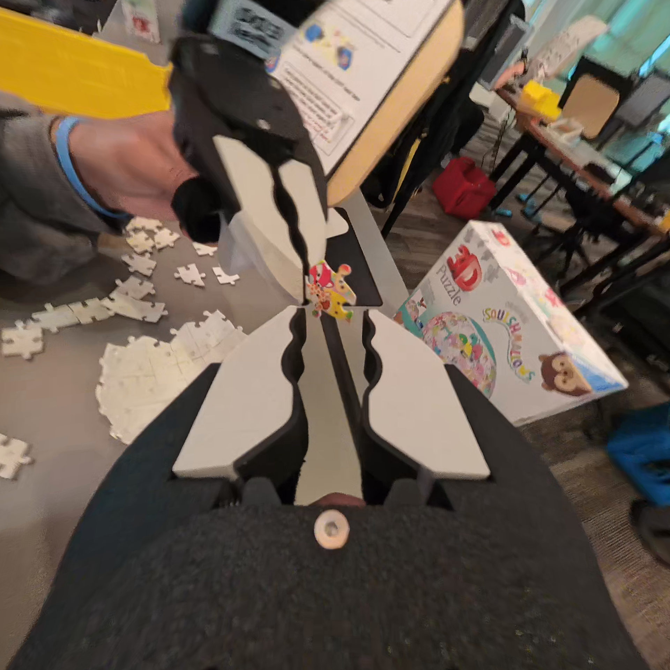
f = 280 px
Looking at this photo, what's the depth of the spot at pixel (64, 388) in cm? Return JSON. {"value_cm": 26.3}
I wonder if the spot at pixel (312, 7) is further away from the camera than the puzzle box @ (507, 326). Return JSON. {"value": false}
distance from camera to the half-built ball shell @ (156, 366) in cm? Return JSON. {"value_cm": 27.6}
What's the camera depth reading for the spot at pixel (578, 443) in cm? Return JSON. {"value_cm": 135.8}
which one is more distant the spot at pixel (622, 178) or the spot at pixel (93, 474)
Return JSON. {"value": "spot at pixel (622, 178)"}
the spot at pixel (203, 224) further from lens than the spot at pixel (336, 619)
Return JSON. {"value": true}
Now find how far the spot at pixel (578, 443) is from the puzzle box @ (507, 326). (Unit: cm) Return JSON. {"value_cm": 158.8}
